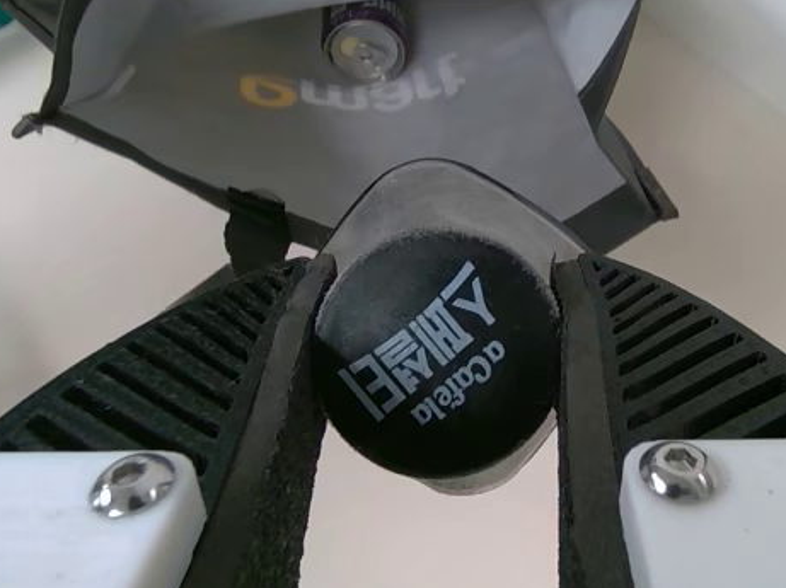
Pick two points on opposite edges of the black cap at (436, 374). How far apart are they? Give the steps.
Real size ≈ 3.7 cm
Edges: (436, 232), (436, 478)
Apparent size = 478 − 232 = 246 px
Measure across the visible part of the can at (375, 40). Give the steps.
Real size ≈ 5.3 cm
Edges: (324, 40), (404, 40)
Apparent size = 404 − 324 = 80 px
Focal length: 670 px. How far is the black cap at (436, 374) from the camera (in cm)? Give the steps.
Depth = focal length × real size ÷ apparent size = 670 × 3.7 ÷ 246 = 10.1 cm
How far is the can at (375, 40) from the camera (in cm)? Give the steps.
Depth = focal length × real size ÷ apparent size = 670 × 5.3 ÷ 80 = 44.4 cm
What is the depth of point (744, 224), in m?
0.473
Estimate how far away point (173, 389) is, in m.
0.082
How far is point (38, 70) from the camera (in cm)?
52.9
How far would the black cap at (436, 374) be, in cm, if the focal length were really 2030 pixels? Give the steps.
Depth = focal length × real size ÷ apparent size = 2030 × 3.7 ÷ 246 = 30.5 cm
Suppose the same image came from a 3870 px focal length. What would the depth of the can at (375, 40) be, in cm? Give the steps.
Depth = focal length × real size ÷ apparent size = 3870 × 5.3 ÷ 80 = 256.4 cm
